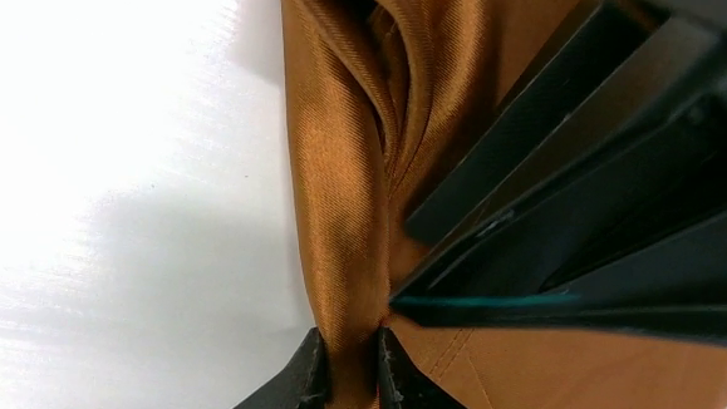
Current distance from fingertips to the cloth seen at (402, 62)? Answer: Roughly 8.1 centimeters.
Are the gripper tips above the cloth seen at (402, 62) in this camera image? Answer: No.
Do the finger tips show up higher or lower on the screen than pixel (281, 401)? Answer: Higher.
